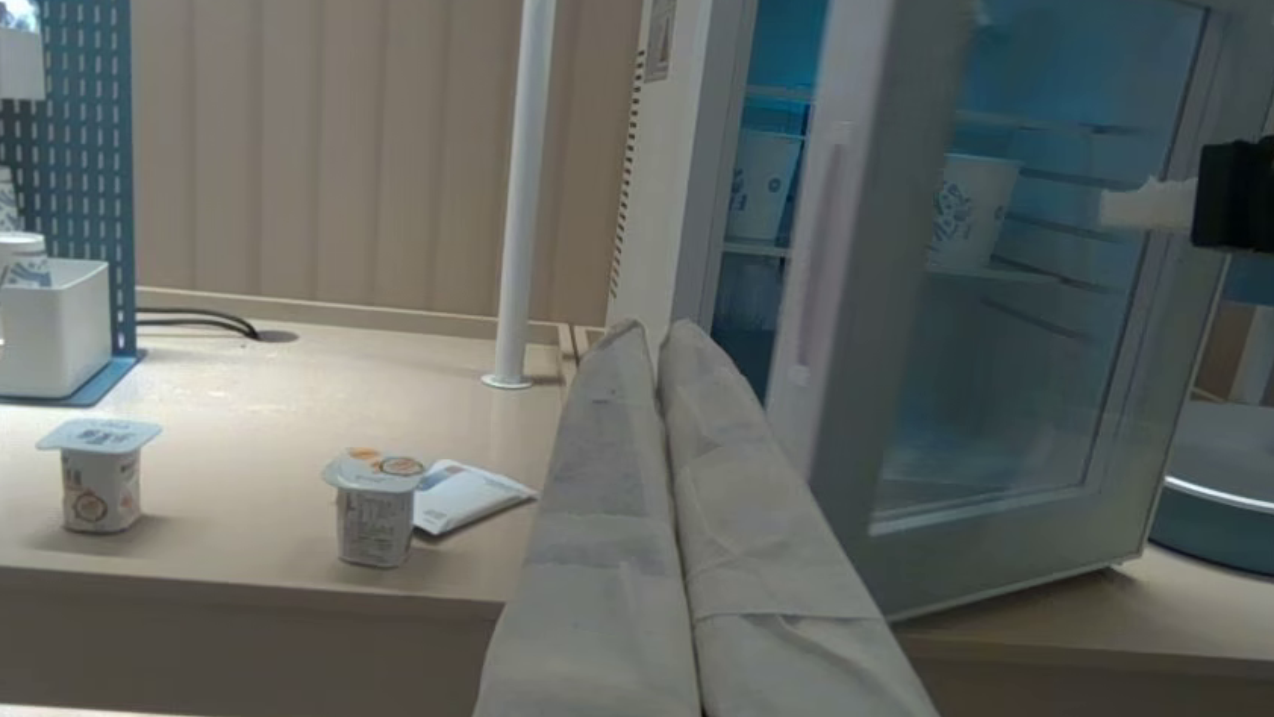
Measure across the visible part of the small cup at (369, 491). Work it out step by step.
True span ≈ 7.2 cm
Edges: (355, 562), (378, 452)
Apparent span = sqrt((378 - 355)^2 + (562 - 452)^2) = 112 px
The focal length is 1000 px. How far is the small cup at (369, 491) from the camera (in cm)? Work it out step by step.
Distance from the camera = focal length * true span / apparent span = 1000 * 7.2 / 112 = 64.3 cm
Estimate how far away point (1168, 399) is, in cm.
71.1
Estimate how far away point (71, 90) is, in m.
0.930
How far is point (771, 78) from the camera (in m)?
0.869
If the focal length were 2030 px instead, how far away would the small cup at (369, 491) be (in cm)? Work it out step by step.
Distance from the camera = focal length * true span / apparent span = 2030 * 7.2 / 112 = 130.5 cm
